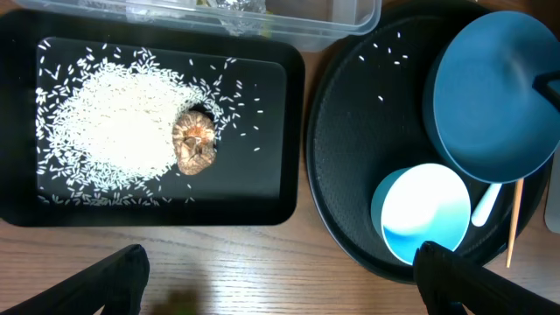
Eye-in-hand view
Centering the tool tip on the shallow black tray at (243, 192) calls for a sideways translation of 43 millimeters left.
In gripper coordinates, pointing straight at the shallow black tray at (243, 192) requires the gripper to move down.
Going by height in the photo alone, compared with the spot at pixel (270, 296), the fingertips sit higher.
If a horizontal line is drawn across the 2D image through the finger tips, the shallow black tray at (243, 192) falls above it.
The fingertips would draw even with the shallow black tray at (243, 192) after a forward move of 204 millimeters.
